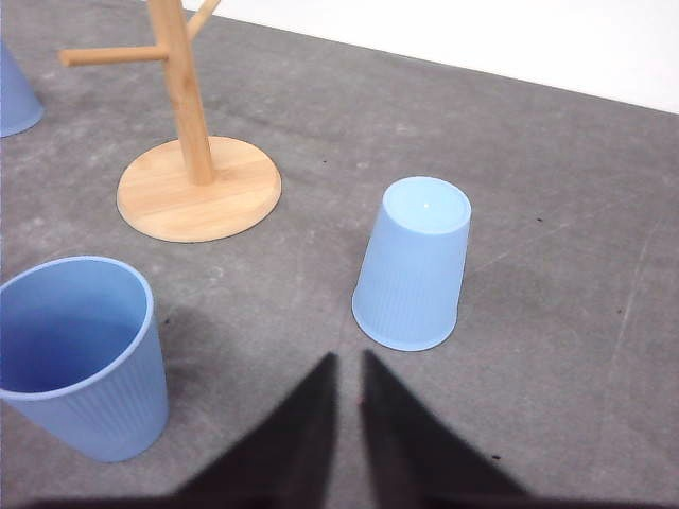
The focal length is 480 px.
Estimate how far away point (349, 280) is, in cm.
39.8
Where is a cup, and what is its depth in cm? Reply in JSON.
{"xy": [79, 391], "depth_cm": 20.9}
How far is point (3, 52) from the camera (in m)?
0.484
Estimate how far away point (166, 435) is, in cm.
30.2
